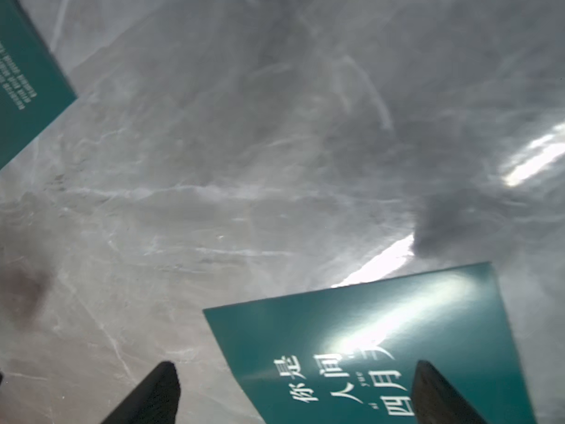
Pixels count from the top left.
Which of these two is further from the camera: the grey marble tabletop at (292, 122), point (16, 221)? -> That would be point (16, 221).
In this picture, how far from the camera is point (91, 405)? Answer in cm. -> Estimated at 29.8 cm.
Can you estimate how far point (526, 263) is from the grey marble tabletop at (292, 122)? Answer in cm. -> Estimated: 9.5 cm.
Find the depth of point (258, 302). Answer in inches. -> 6.4 in from the camera.
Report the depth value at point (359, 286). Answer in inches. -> The depth is 5.3 in.
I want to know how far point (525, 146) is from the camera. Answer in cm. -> Roughly 9.2 cm.
